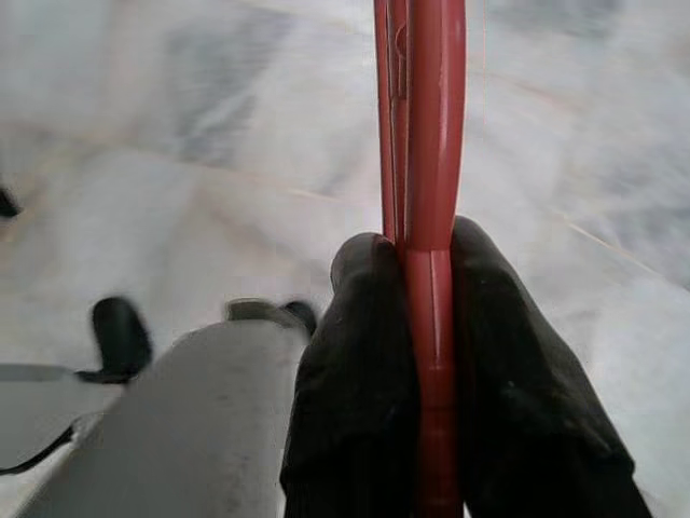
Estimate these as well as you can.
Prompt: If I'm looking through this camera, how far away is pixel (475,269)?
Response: around 70 mm

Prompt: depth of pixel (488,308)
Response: around 63 mm

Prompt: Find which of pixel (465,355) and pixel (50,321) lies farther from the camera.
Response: pixel (50,321)

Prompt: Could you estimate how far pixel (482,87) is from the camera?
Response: around 678 mm

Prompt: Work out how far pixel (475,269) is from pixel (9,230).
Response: around 712 mm

